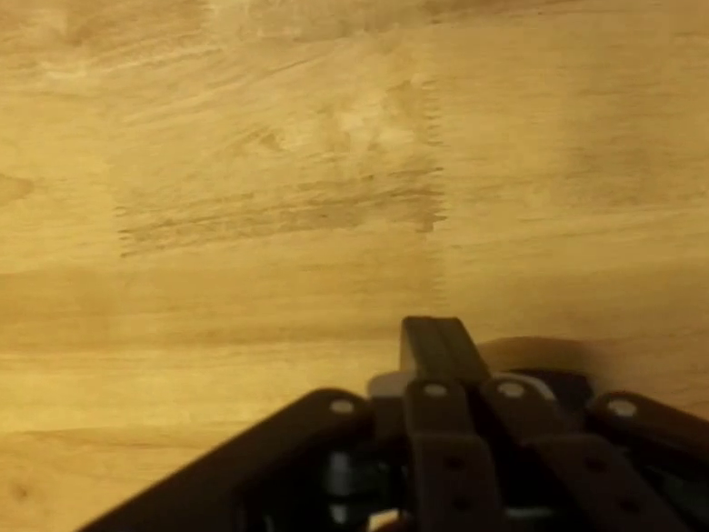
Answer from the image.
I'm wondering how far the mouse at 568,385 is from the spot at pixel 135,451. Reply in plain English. The distance separating the spot at pixel 135,451 and the mouse at 568,385 is roughly 7.6 inches.
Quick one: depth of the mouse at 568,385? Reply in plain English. Looking through the camera, the mouse at 568,385 is about 10.8 inches away.
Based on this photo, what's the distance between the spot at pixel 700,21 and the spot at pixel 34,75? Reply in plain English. The distance of the spot at pixel 700,21 from the spot at pixel 34,75 is about 9.8 inches.
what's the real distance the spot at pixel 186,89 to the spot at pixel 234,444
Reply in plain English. As the crow flies, the spot at pixel 186,89 to the spot at pixel 234,444 is 7.4 inches.
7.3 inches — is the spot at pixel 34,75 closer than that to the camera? No.
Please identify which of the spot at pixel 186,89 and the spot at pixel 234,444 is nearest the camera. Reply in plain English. Of the spot at pixel 186,89 and the spot at pixel 234,444, the one in front from the camera's view is the spot at pixel 234,444.
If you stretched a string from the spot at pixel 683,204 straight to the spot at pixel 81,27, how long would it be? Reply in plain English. A straight line from the spot at pixel 683,204 to the spot at pixel 81,27 would be 9.4 inches long.
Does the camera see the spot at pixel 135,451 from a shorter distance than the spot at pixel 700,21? No.
